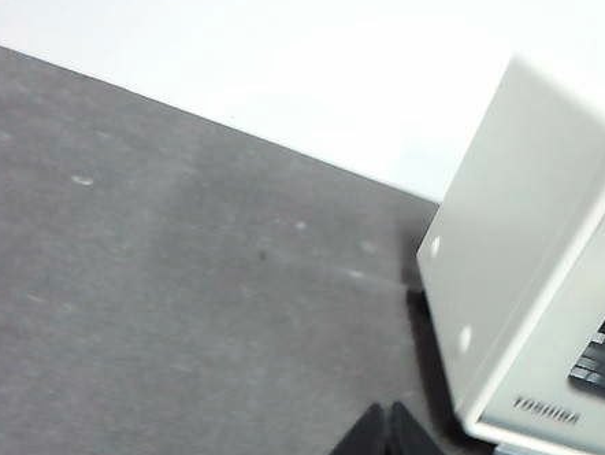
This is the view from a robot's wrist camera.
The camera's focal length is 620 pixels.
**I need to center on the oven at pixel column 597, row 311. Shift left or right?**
right

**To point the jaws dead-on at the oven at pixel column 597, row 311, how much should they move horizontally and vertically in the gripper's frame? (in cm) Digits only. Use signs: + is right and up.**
10.5, -6.0

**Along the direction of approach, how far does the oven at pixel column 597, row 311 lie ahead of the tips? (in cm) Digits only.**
18.3

